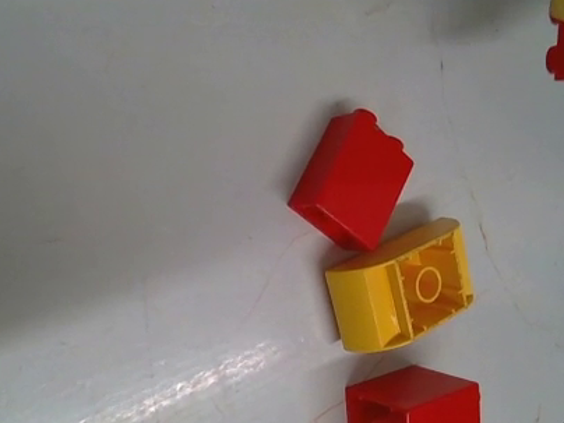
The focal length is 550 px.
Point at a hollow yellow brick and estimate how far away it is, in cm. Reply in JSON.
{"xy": [392, 293], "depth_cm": 19.4}
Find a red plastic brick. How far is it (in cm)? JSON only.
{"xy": [352, 182], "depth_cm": 18.7}
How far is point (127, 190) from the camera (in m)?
0.16
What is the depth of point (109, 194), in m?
0.16
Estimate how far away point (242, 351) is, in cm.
18.8
